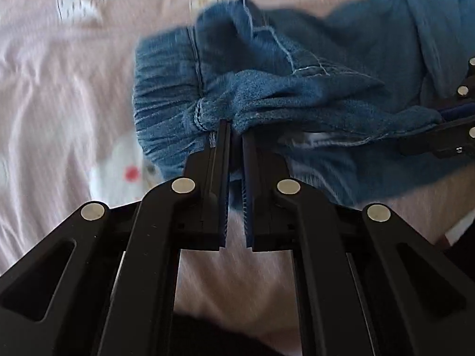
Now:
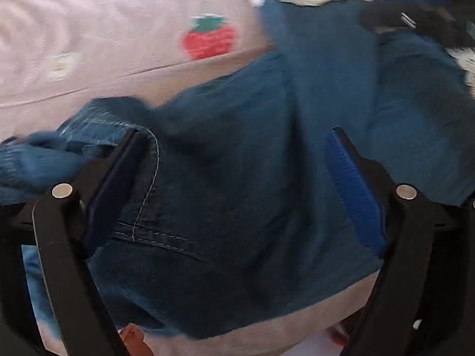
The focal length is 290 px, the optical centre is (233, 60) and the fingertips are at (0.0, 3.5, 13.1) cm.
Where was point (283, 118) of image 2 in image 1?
[410, 25]
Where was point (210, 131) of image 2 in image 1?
[367, 29]
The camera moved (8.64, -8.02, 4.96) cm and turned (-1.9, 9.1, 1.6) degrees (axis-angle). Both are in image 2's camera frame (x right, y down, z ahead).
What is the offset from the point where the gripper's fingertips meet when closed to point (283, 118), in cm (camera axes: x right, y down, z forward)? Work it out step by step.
Match in image 1: (410, 25)
Lens distortion: too large to triangulate
Depth by eye ≈ 19.4 cm
Right of the camera = (x - centre x) × depth / focal length = (283 - 233) × 19.4 / 290 = 3.3 cm
Down from the camera = (y - centre y) × depth / focal length = (118 - 60) × 19.4 / 290 = 3.9 cm
Offset = (right, down, depth) - fingertips = (3.3, 3.9, 19.4) - (0.0, 3.5, 13.1) = (3.3, 0.4, 6.3) cm
Between the fingers? no
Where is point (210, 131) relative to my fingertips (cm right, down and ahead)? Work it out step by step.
Match in image 1: (367, 29)
Lens distortion: significant, but it mostly cancels in the depth
Corrected for the turn = (367, 29) rotated by (1.9, -9.1, -1.6) degrees = (314, 18)
Disparity in y = 18 - 131 = -113 px
Pixels from centre = 18 - 60 = -42 px
Depth = (focal length × move down - pixels from centre × move ahead) / disparity = (290 × (-8.02) - (-42) × 4.96) / (-113) = (-2325.8 - (-208.32)) / (-113) = -2117.48 / (-113) = 18.7 cm
Right of the camera = (x - centre x) × depth / focal length = (210 - 233) × 18.7 / 290 = -1.5 cm
Down from the camera = (y - centre y) × depth / focal length = (131 - 60) × 18.7 / 290 = 4.6 cm
Offset = (right, down, depth) - fingertips = (-1.5, 4.6, 18.7) - (0.0, 3.5, 13.1) = (-1.5, 1.1, 5.6) cm
Between the fingers? no
